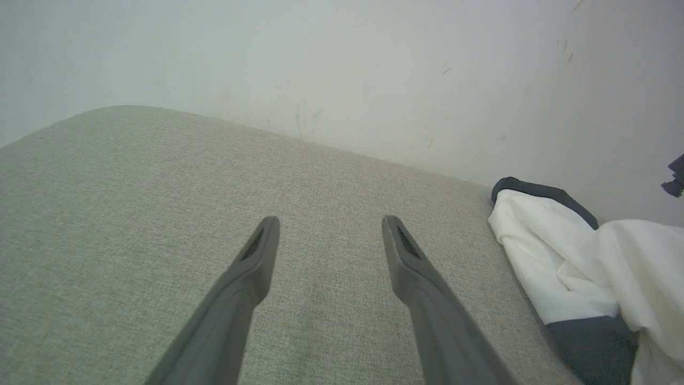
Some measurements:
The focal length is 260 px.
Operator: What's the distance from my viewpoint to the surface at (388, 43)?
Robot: 16.6 in
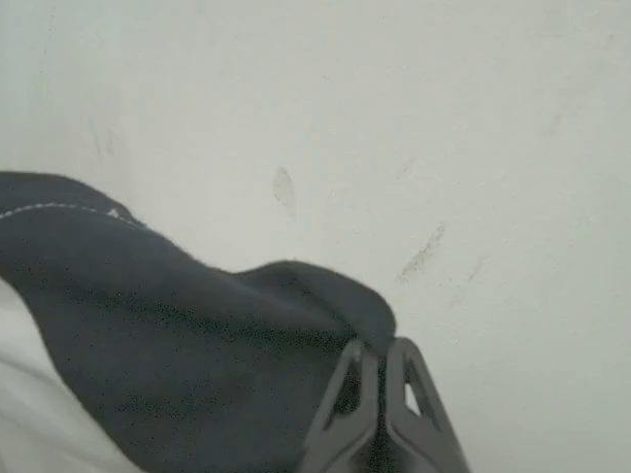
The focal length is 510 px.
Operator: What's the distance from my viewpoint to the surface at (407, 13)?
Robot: 6.3 in
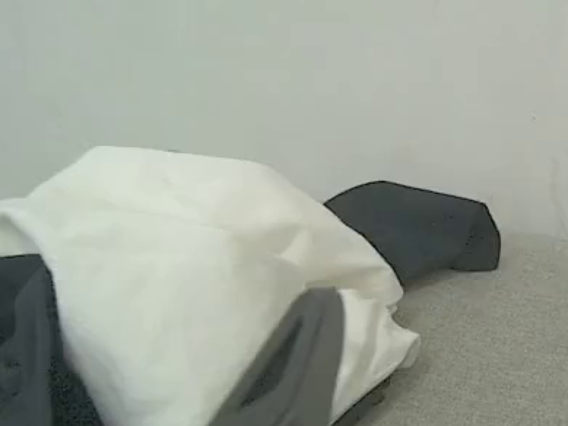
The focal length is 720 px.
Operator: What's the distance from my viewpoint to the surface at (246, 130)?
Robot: 28.1 in
